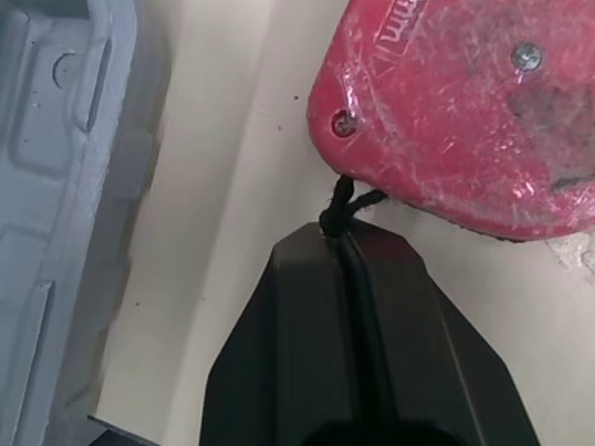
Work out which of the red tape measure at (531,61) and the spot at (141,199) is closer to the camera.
That's the red tape measure at (531,61).
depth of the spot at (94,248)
Roughly 98 millimeters.
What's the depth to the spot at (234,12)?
It's roughly 111 millimeters from the lens.
